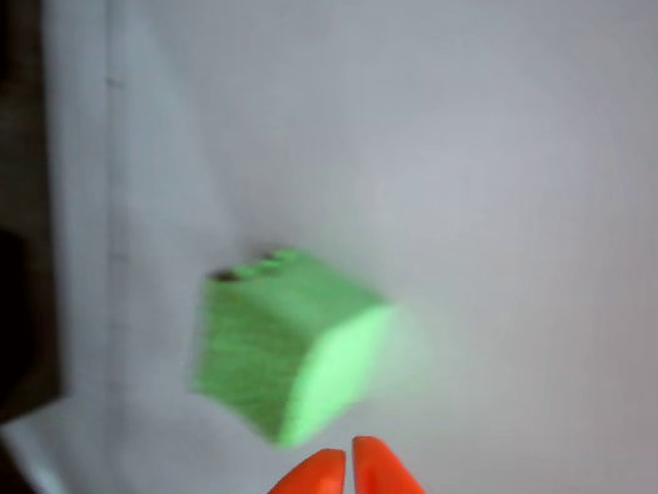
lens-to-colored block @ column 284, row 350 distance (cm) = 9
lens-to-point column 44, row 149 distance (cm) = 17
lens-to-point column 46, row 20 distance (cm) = 16
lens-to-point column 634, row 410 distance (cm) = 8
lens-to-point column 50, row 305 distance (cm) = 19
